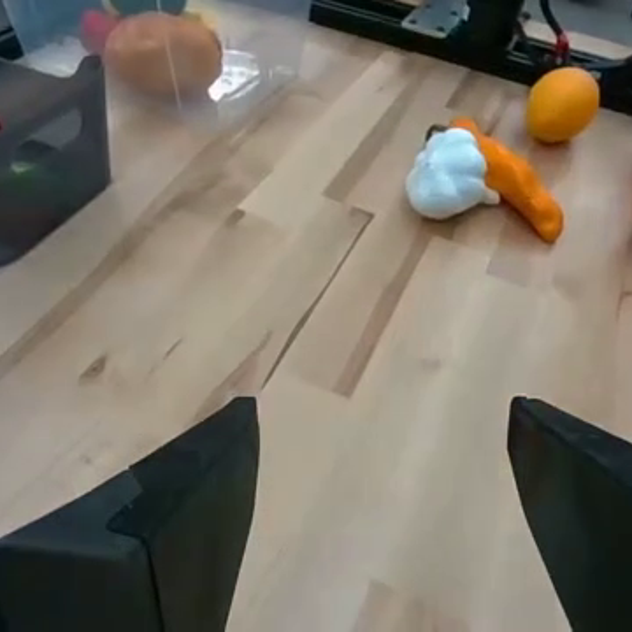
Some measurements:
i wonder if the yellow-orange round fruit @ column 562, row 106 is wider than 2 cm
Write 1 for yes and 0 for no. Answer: 1
